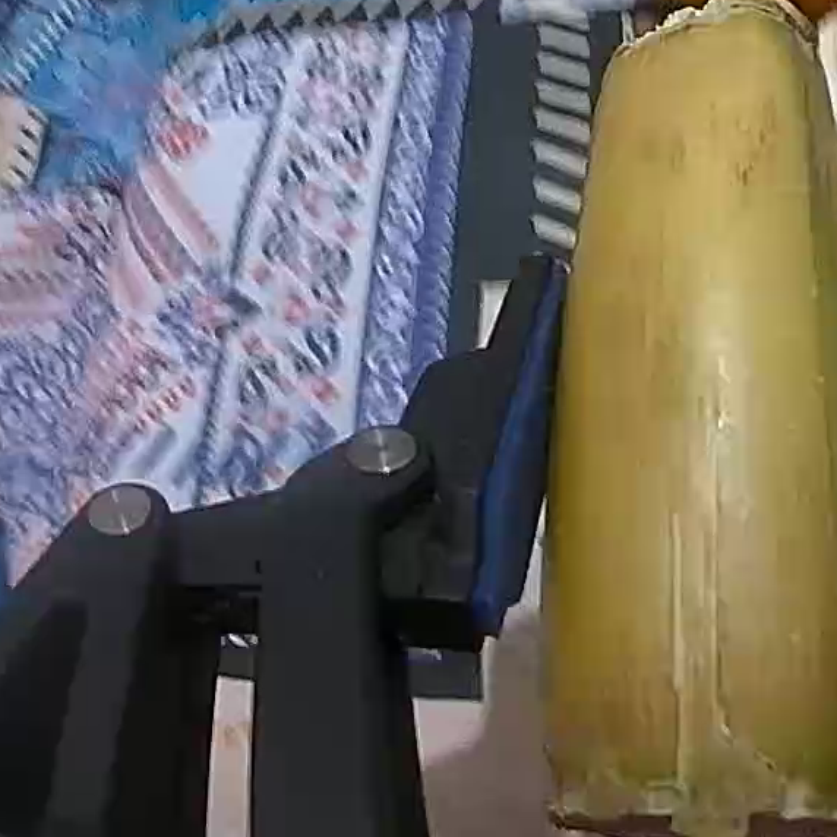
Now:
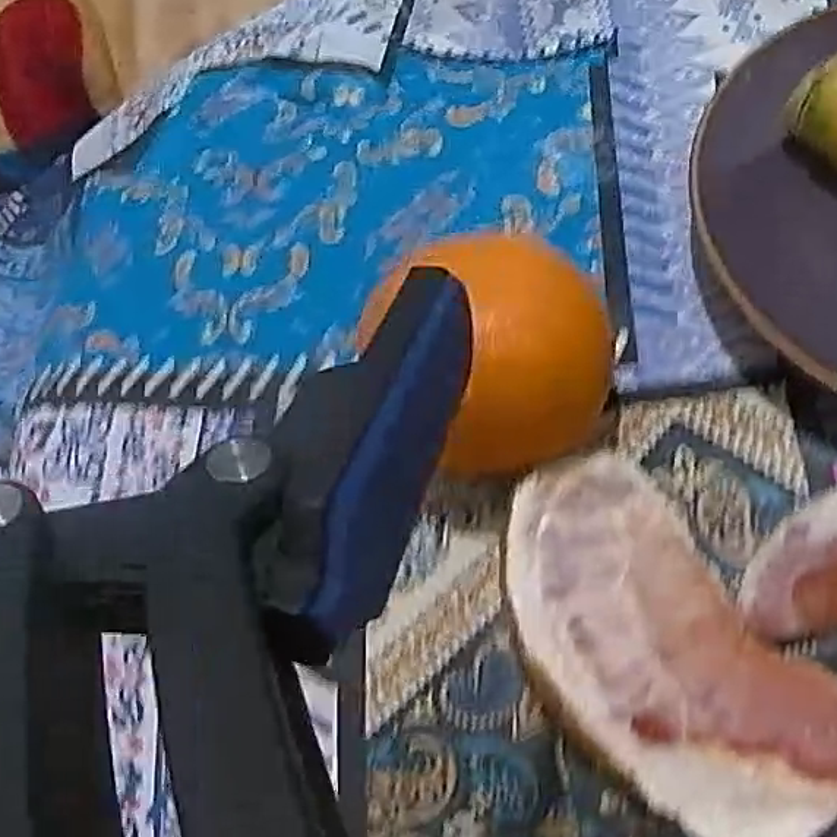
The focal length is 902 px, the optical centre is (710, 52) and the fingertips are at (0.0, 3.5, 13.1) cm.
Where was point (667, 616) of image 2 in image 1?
out of view
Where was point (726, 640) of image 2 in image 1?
out of view
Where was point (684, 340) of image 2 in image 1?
out of view
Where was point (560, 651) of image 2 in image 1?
out of view
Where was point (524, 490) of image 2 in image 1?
[828, 25]
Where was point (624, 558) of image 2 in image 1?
out of view
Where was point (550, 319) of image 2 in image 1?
out of view
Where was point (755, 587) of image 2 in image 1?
out of view
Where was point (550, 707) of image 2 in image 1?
out of view
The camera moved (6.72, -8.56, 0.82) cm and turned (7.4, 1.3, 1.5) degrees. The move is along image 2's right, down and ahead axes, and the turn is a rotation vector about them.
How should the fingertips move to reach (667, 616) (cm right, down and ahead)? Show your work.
Match in image 1: out of view, so can't triangulate
Estimated depth ≈ 17.3 cm
Right of the camera ≈ -0.9 cm
Down from the camera ≈ 12.6 cm
Offset = (right, down, depth) - fingertips = (-0.9, 12.6, 17.3) - (0.0, 3.5, 13.1) = (-0.9, 9.1, 4.2) cm
Between the fingers? no
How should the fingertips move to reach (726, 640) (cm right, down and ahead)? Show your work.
Match in image 1: out of view, so can't triangulate
Estimated depth ≈ 17.1 cm
Right of the camera ≈ 0.4 cm
Down from the camera ≈ 13.2 cm
Offset = (right, down, depth) - fingertips = (0.4, 13.2, 17.1) - (0.0, 3.5, 13.1) = (0.4, 9.7, 4.0) cm
Between the fingers? no
